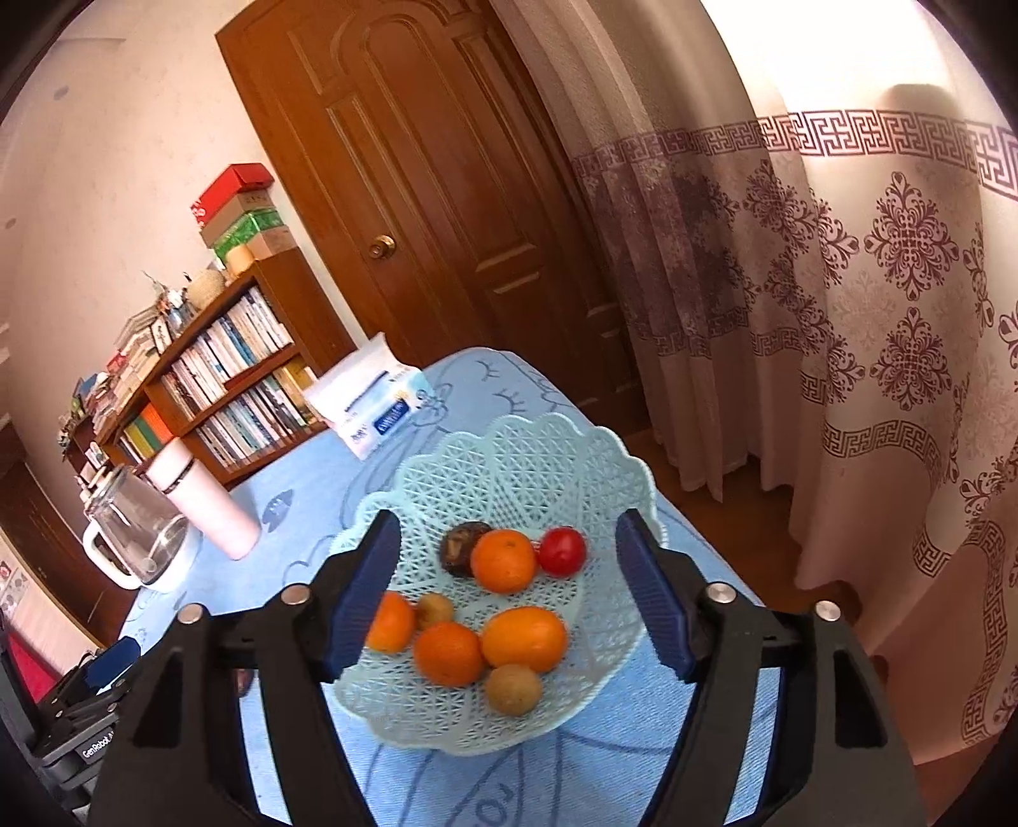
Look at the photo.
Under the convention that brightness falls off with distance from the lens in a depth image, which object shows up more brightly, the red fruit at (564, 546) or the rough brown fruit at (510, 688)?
The rough brown fruit.

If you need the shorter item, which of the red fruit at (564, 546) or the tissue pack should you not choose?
The tissue pack.

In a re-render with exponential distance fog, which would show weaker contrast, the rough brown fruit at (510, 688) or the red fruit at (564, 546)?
The red fruit.

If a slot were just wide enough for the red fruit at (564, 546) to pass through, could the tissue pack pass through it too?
No.

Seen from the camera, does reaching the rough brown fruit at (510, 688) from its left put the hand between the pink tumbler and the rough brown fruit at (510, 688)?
Yes.

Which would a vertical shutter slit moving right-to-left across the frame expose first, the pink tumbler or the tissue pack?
The tissue pack.

